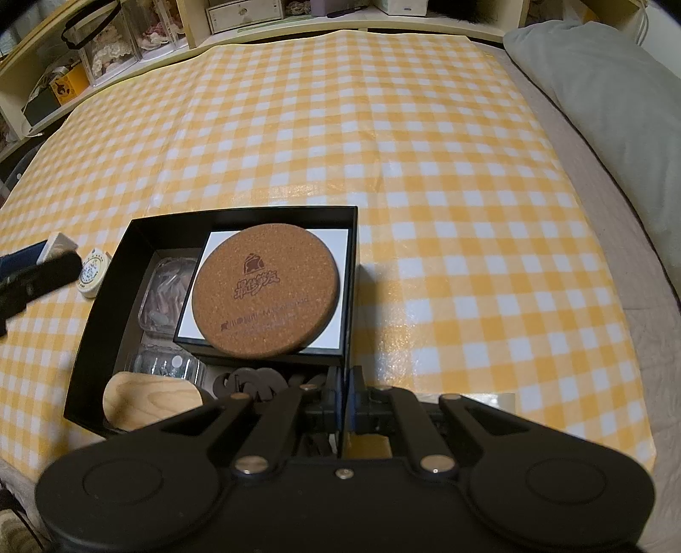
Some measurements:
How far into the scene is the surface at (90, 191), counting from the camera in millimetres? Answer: About 329 mm.
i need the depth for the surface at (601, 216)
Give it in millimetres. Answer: About 283 mm.
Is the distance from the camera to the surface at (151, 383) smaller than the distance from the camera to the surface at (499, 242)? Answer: Yes.
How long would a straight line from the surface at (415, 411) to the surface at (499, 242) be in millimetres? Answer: About 238 mm.
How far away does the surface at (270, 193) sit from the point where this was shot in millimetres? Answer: About 302 mm.
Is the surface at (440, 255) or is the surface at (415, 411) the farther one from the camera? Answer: The surface at (440, 255).
